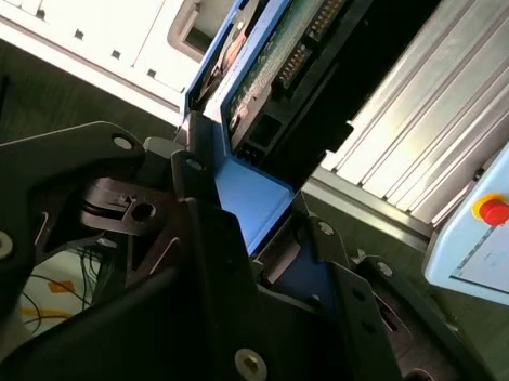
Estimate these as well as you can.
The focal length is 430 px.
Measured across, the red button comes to 3.0 centimeters.
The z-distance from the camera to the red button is 46.6 centimeters.
